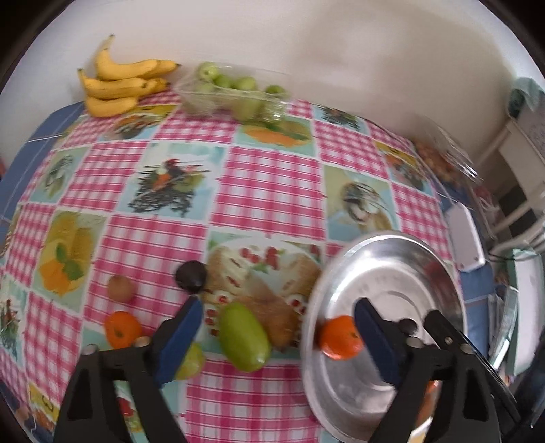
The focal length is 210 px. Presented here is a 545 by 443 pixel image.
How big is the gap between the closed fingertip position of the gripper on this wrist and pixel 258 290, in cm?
6.0

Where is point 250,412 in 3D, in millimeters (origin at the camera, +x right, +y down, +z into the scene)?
(-23, 149, 135)

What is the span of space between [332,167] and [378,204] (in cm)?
8.2

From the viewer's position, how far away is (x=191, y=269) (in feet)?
0.53

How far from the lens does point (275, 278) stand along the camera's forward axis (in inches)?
7.69

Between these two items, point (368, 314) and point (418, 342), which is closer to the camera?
point (418, 342)

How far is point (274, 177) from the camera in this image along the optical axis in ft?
0.81

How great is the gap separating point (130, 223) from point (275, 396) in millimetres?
225

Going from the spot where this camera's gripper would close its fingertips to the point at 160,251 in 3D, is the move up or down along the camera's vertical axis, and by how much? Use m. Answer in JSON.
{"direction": "up", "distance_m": 0.024}

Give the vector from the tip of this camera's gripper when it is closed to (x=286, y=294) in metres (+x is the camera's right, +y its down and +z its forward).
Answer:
(0.010, 0.016, 0.060)

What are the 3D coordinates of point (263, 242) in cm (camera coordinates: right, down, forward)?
(-1.3, 0.2, 20.9)

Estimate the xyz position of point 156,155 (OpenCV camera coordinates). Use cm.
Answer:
(-16.2, -11.4, 23.2)

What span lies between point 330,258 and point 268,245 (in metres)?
0.07

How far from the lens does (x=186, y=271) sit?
0.527 ft

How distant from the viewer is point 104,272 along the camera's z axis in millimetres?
160

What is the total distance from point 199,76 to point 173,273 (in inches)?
12.66

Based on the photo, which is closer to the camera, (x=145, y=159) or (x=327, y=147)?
(x=145, y=159)

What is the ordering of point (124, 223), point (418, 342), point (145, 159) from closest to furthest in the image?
point (418, 342), point (124, 223), point (145, 159)

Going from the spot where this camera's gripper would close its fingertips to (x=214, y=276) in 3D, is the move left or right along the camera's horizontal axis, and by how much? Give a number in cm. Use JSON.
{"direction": "left", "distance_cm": 5.7}

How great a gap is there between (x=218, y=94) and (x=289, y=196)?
0.18 metres

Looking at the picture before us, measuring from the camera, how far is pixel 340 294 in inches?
7.73

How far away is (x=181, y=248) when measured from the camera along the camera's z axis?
0.19m

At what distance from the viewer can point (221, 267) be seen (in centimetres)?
19.0

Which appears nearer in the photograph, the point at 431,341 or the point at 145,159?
the point at 431,341

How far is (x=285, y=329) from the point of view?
155 mm

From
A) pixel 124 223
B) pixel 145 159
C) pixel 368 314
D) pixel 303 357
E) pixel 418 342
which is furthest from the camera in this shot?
pixel 145 159

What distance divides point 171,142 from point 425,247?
1.186 ft
